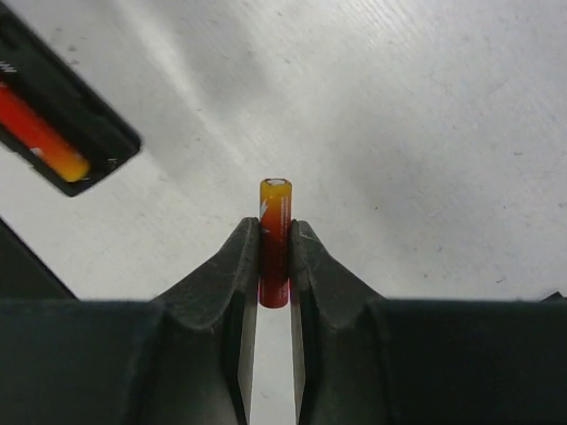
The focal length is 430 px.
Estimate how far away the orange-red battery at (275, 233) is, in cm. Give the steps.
Physical size: about 4.4 cm
Opposite edges: (275, 179), (275, 307)
Apparent size = 307 - 179 = 128 px
Depth = focal length * physical size / apparent size = 430 * 4.4 / 128 = 14.8 cm
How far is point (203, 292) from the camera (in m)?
0.08
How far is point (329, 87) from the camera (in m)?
0.22
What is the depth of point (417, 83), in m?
0.21
